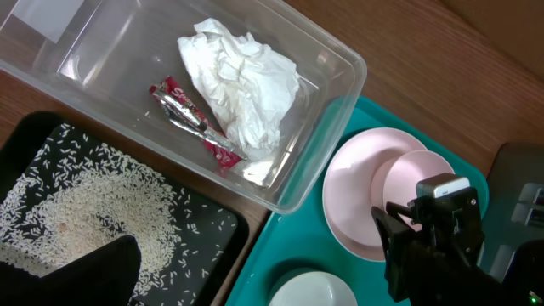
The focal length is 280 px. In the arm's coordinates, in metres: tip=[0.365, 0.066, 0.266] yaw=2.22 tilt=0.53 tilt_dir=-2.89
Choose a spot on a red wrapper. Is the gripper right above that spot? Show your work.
Red wrapper: at (227, 158)
Spot straight below the gripper: (231, 193)
Gap right in the picture ≈ -0.001 m
Gap up in the picture ≈ 0.033 m
Picture right, in the arm's axes = (cos(yaw), sin(yaw)) = (cos(2.22), sin(2.22)) = (-0.605, 0.797)
Picture up, in the arm's axes = (-sin(yaw), cos(yaw)) = (-0.797, -0.605)
Move = gap right × picture right + gap up × picture up = -0.001 × (-0.605, 0.797) + 0.033 × (-0.797, -0.605) = (-0.026, -0.021) m
New position = tip + move = (0.365, 0.066) + (-0.026, -0.021) = (0.339, 0.045) m
Length of the move = √((-0.026)² + (-0.021)²) = 0.033 m
Lined up (within 0.02 m)? 0.033 ≥ 0.02, so no
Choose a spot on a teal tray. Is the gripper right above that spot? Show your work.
Teal tray: at (297, 245)
Spot straight below the gripper: (231, 193)
Gap right in the picture ≈ 0.097 m
Gap up in the picture ≈ -0.084 m
Picture right, in the arm's axes = (cos(yaw), sin(yaw)) = (cos(2.22), sin(2.22)) = (-0.605, 0.797)
Picture up, in the arm's axes = (-sin(yaw), cos(yaw)) = (-0.797, -0.605)
Move = gap right × picture right + gap up × picture up = 0.097 × (-0.605, 0.797) + (-0.084) × (-0.797, -0.605) = (0.008, 0.128) m
New position = tip + move = (0.365, 0.066) + (0.008, 0.128) = (0.373, 0.194) m
Length of the move = √(0.008² + 0.128²) = 0.128 m
Lined up (within 0.02 m)? 0.128 ≥ 0.02, so no
